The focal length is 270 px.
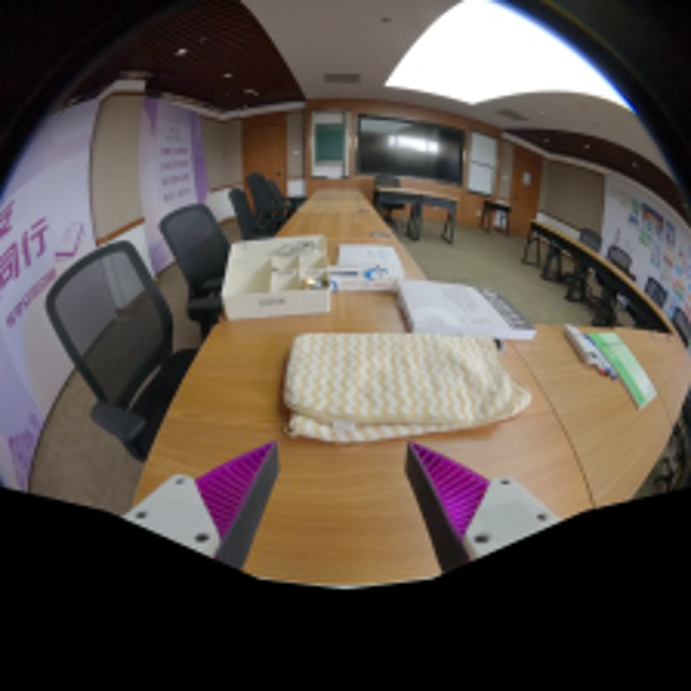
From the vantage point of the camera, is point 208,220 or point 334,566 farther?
point 208,220

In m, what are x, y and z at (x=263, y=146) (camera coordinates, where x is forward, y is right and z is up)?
(4.089, -1.633, 3.934)

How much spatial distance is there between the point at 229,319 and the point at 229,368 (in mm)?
153

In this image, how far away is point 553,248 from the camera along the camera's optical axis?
9.061ft

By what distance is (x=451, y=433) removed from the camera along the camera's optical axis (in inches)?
12.29

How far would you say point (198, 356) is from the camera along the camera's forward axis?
1.366 feet

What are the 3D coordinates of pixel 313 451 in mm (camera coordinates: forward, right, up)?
(290, -37, -122)

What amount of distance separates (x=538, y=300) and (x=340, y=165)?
4.298 metres

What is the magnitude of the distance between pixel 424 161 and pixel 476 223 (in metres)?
1.899

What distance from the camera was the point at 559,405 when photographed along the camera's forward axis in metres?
0.333

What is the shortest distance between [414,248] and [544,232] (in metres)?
2.043

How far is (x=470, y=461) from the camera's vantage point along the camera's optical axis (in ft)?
0.908

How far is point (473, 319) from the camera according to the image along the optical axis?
1.569 feet

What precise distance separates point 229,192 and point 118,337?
126.5 cm

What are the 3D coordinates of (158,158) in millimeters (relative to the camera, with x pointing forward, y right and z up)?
(2013, -2287, 2269)

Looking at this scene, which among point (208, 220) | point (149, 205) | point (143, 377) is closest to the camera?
point (143, 377)

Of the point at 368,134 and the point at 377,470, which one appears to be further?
the point at 368,134

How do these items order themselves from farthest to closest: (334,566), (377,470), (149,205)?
(149,205), (377,470), (334,566)

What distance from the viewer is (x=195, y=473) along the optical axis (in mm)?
250

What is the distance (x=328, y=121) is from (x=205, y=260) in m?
4.705

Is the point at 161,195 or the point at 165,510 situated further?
the point at 161,195

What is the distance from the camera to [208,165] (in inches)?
135.85

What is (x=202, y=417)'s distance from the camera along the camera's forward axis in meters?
0.315
